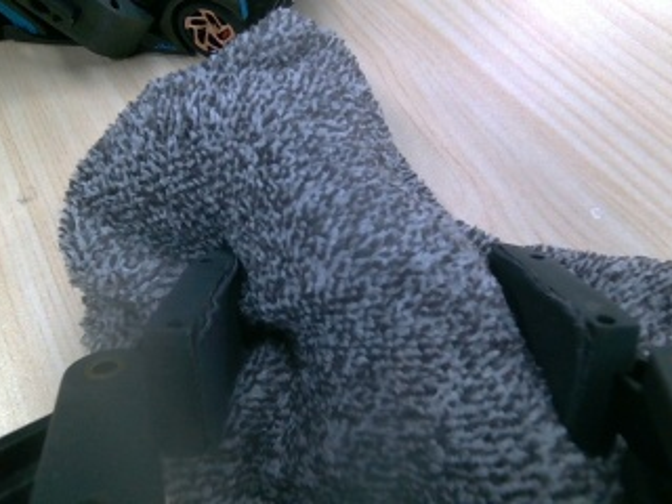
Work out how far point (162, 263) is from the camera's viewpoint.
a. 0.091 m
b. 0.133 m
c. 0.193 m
a.
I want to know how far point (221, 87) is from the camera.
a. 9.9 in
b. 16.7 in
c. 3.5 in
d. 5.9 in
c.
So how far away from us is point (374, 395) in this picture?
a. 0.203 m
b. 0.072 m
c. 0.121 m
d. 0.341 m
b.
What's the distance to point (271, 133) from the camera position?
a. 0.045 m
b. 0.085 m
b.
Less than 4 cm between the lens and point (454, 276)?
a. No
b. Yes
a.
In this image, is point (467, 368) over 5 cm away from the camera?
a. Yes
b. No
a.
